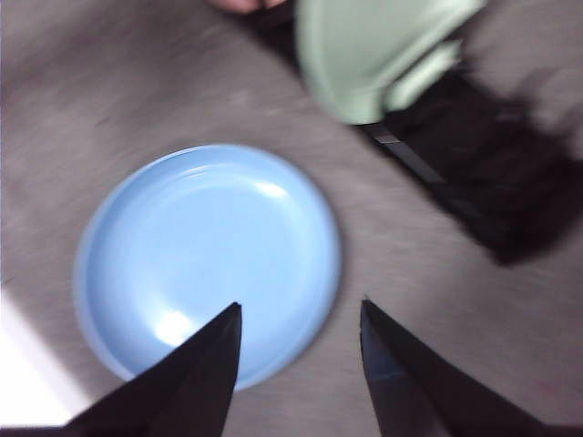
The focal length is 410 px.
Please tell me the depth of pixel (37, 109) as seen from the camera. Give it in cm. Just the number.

39.1

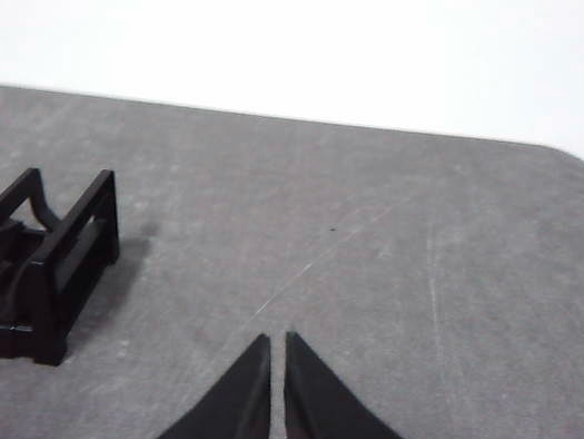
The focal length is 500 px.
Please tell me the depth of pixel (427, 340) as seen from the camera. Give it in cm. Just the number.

37.1

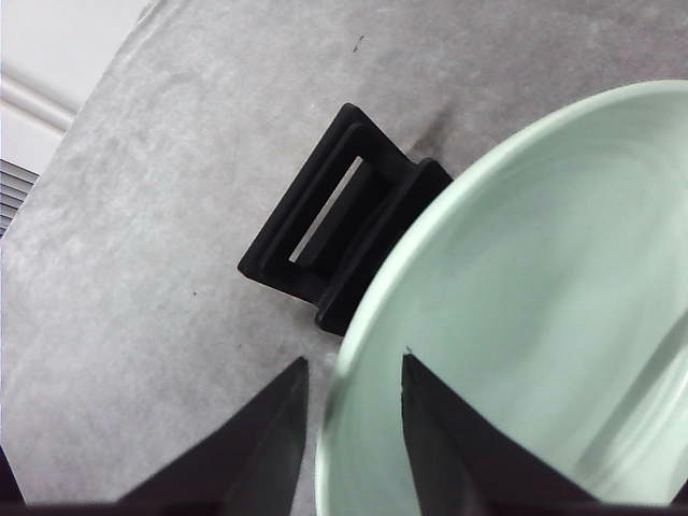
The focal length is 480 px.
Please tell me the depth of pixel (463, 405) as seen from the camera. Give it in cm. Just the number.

9.3

